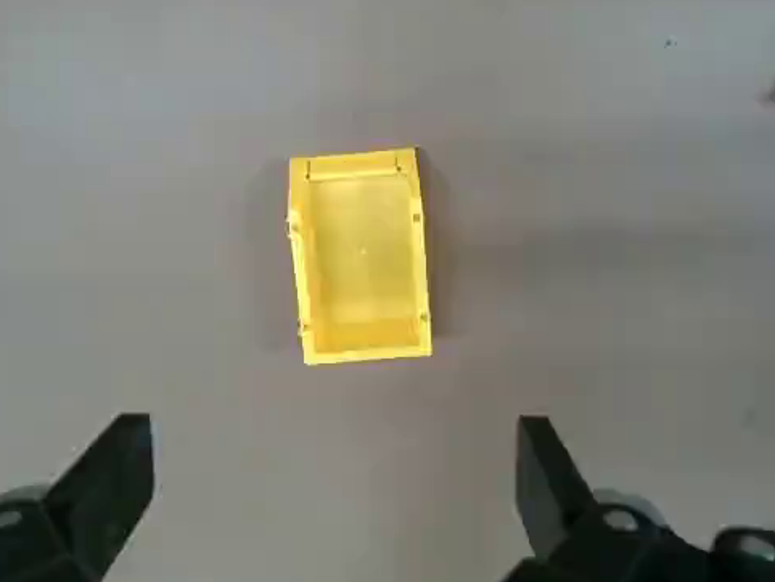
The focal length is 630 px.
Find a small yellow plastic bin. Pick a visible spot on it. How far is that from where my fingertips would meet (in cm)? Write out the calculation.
Where the fingertips would meet: at (338, 426), depth ~ 15.6 cm
Small yellow plastic bin: at (356, 203), depth ~ 59.6 cm
Forward = object depth - fingertip depth = 59.6 - 15.6 = 44.0 cm
Right of the fingertips ~ -0.6 cm
Down from the fingertips ~ -7.1 cm
Distance = sqrt(forward**2 + right**2 + down**2) = sqrt(44.0**2 + (-0.6)**2 + (-7.1)**2) = 44.6 cm
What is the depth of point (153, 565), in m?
0.675
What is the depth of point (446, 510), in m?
0.662
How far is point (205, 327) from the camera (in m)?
0.624
